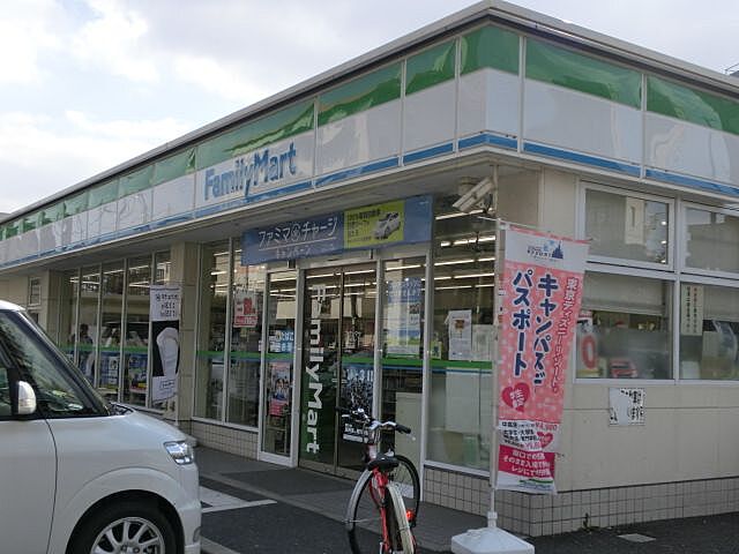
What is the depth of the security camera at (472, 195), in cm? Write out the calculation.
Endpoints: (457, 210), (493, 180)
Physical size ≈ 39.0 cm
Size in the image = √((493 - 457)² + (210 - 180)²) = 47 px
Focal length ≈ 900 px
Distance = focal length · physical size / size in the image = 900 · 39.0 / 47 = 746.8 cm
